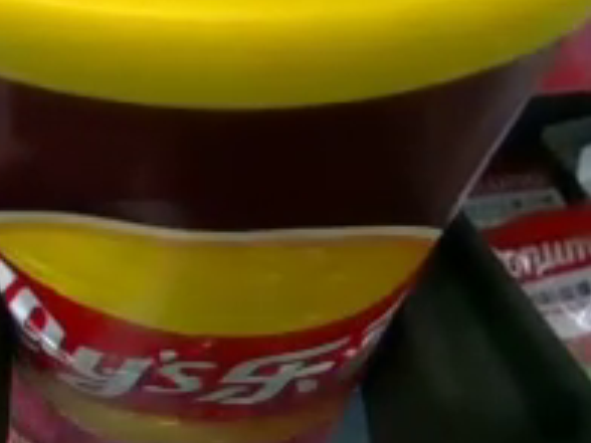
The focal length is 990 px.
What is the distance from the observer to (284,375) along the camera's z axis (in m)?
0.086

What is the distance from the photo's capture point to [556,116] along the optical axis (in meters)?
0.912

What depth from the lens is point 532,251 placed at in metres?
0.803

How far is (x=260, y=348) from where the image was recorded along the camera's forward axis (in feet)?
0.260

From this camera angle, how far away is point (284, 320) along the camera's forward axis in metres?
0.076

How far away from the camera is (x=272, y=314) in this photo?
75 mm
